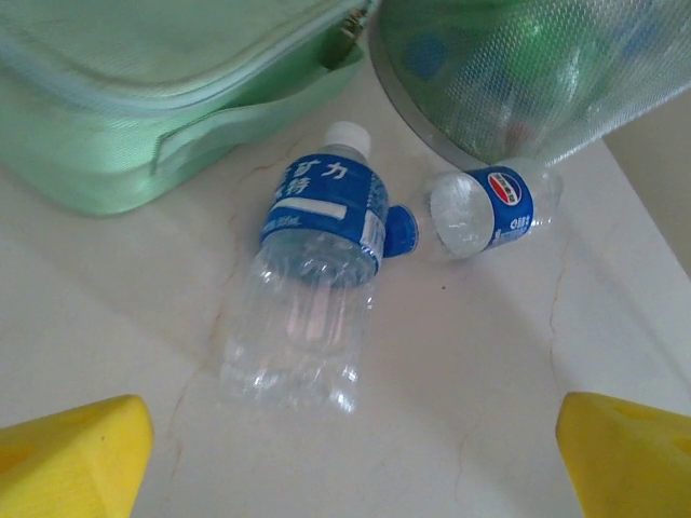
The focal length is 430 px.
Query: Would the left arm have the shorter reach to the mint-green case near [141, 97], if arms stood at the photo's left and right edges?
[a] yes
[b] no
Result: [a] yes
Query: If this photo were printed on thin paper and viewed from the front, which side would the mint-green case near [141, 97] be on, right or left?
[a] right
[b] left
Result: [b] left
